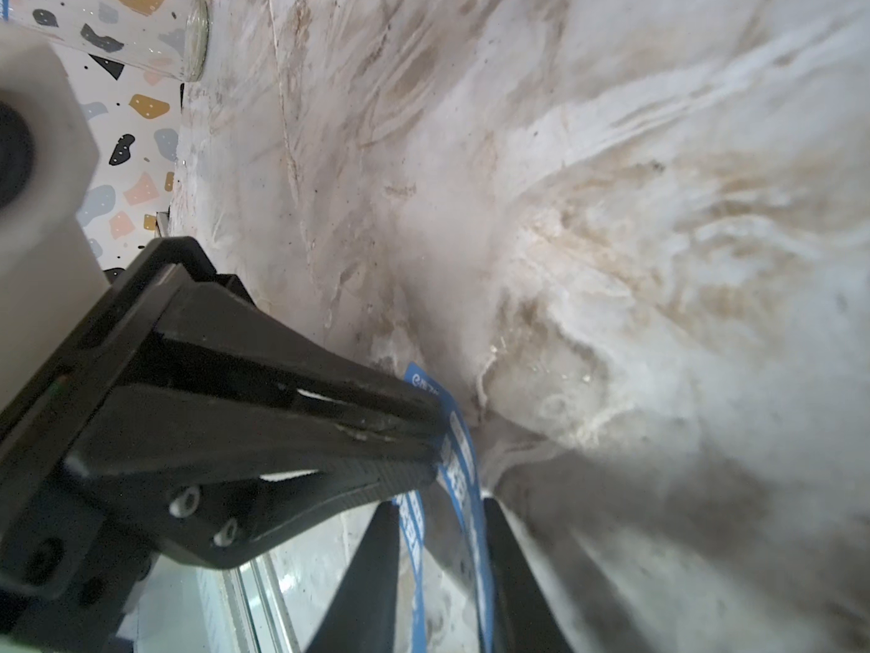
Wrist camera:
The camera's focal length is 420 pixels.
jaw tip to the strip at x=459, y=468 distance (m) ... 0.021
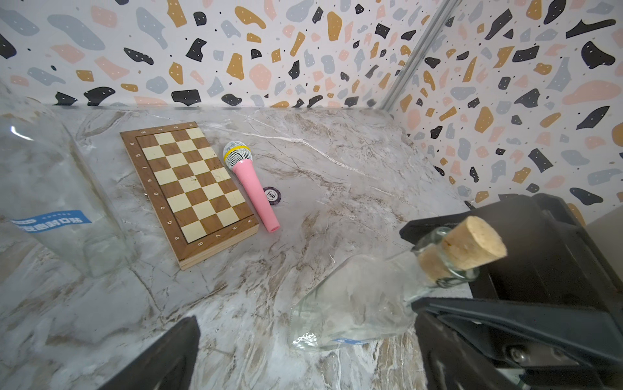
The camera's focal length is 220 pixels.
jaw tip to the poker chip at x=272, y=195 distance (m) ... 0.335
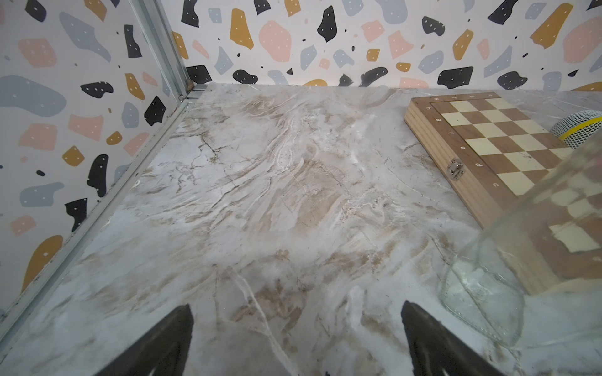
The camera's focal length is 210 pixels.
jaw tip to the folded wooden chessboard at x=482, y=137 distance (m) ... 0.276
